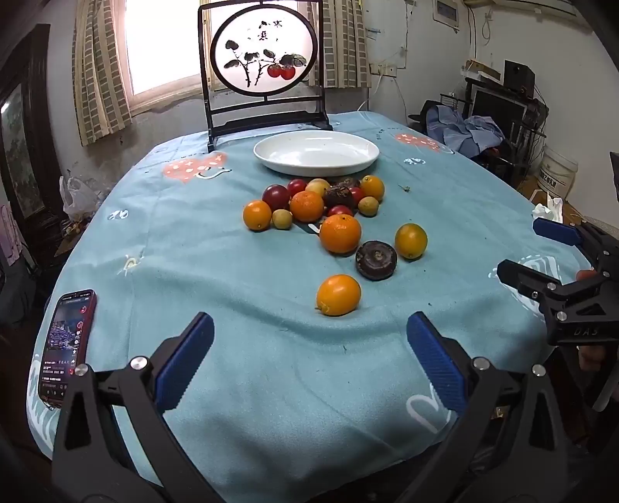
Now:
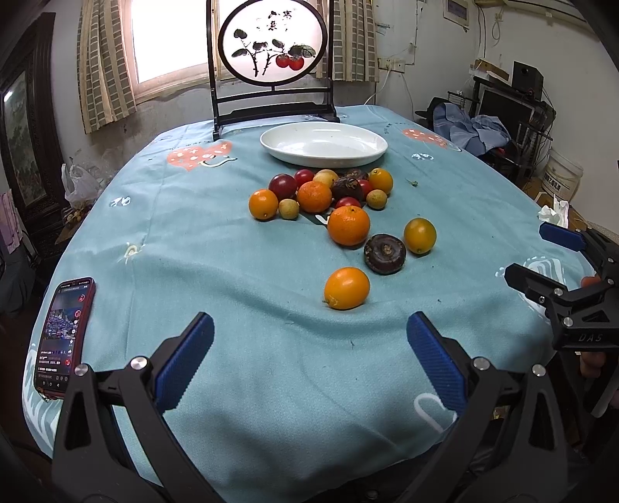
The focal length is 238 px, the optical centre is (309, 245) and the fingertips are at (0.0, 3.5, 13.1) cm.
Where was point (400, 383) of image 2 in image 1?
[392, 385]
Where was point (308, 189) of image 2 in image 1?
[300, 198]
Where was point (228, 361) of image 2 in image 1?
[225, 367]
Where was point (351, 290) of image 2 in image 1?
[342, 297]
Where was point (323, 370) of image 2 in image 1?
[317, 374]
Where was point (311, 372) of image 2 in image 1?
[305, 376]
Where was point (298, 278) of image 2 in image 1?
[291, 285]
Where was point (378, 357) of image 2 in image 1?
[371, 361]
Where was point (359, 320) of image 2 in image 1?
[350, 326]
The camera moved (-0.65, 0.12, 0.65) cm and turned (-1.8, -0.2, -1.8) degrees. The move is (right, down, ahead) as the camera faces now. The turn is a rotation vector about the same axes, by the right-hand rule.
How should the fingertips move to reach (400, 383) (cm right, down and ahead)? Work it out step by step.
Same point in image 1: (392, 385)
Lens distortion: too large to triangulate
Estimated depth ≈ 13.4 cm
Right of the camera ≈ 6.2 cm
Down from the camera ≈ 9.4 cm
Offset = (right, down, depth) - fingertips = (6.2, 9.4, 13.4) - (0.0, 3.5, 13.1) = (6.2, 5.9, 0.3) cm
Would closing now pinch that exact spot? no
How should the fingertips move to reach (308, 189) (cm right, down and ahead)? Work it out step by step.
Same point in image 1: (300, 198)
Lens distortion: small
Without the rotation = (300, 198) rotated by (1.8, 0.2, 1.8) degrees = (302, 190)
Parallax in x = 302 - 308 = -6 px, too small to triangulate
Estimated depth ≈ 29.0 cm
Right of the camera ≈ -0.2 cm
Down from the camera ≈ -7.0 cm
Offset = (right, down, depth) - fingertips = (-0.2, -7.0, 29.0) - (0.0, 3.5, 13.1) = (-0.2, -10.5, 15.9) cm
Would closing now pinch that exact spot? no
